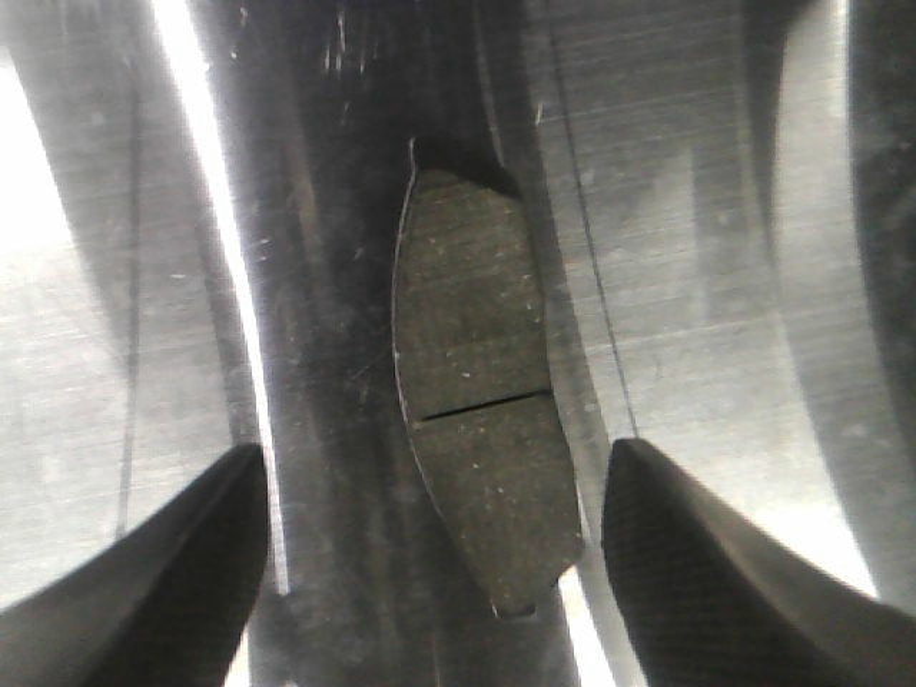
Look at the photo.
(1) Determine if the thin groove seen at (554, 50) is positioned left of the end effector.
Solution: no
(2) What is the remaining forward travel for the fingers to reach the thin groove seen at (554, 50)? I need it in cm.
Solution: around 7.7 centimeters
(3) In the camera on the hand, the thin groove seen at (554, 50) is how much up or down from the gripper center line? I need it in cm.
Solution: 6.8 centimeters up
